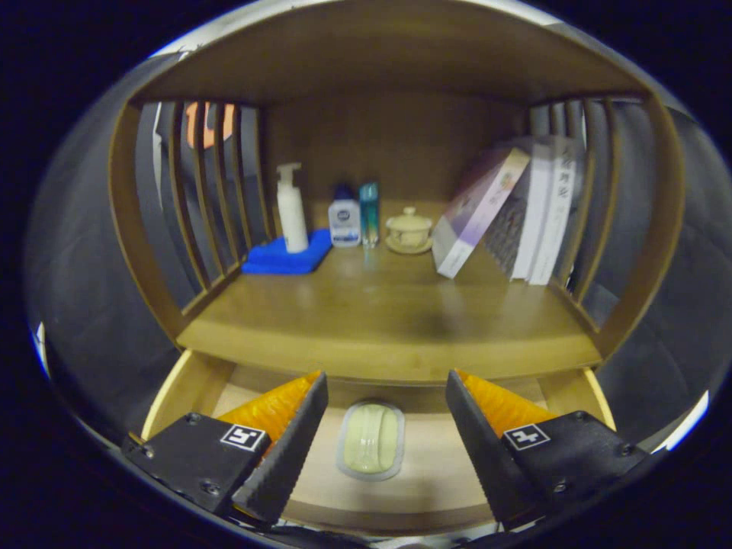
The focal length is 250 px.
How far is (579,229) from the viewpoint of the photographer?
0.744 ft

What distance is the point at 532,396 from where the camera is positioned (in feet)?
0.79

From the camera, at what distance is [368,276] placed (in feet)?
1.25

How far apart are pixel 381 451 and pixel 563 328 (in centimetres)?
28.1

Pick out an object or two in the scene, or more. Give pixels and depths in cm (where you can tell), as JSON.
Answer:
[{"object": "pale soap box", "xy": [372, 441], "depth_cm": 22.2}, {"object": "drawer", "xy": [187, 385]}, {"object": "tabletop", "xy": [389, 335], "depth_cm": 25.8}]

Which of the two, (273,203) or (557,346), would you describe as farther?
(273,203)

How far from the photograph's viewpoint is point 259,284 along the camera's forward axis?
373 millimetres

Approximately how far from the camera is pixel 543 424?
5.6 cm

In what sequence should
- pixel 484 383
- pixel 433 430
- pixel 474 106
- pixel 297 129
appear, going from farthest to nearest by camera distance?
pixel 297 129 > pixel 474 106 > pixel 433 430 > pixel 484 383

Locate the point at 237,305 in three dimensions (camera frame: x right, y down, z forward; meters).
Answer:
(-0.189, 0.050, 0.321)

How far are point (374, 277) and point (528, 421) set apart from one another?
321mm

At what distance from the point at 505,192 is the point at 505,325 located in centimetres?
19.9

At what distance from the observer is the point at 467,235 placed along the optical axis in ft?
1.05

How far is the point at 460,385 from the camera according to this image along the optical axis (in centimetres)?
11.7

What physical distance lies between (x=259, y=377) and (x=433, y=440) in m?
0.27

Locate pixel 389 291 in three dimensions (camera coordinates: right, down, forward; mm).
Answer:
(32, 27, 339)

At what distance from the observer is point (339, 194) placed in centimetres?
43.4

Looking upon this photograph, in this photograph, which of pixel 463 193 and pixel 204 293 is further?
pixel 463 193
